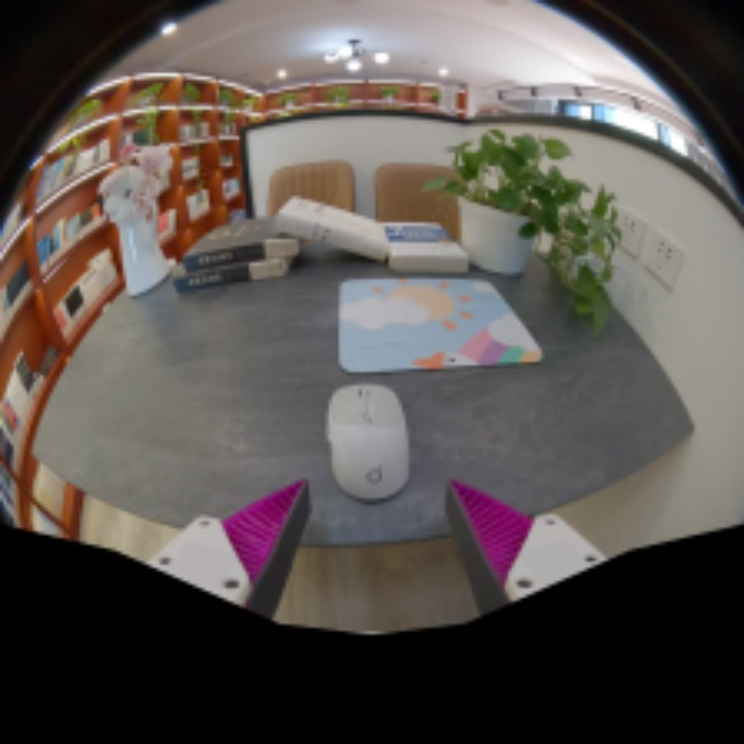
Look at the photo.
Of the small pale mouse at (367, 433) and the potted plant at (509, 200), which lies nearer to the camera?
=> That would be the small pale mouse.
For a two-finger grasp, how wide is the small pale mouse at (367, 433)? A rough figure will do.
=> 6 cm or so.
